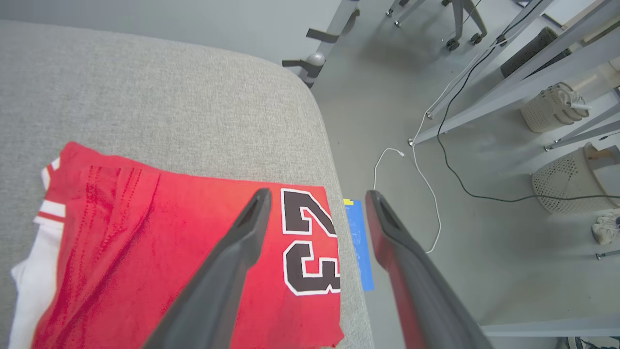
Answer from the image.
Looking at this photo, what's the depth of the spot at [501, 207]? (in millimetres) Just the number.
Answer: 1058
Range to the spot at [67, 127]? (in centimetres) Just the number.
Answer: 18.9
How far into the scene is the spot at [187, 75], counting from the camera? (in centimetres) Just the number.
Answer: 26.1
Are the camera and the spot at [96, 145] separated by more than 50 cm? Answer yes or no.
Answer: no
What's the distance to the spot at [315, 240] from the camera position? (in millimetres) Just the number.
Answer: 230
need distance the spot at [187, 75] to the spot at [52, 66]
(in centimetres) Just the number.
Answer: 11.6
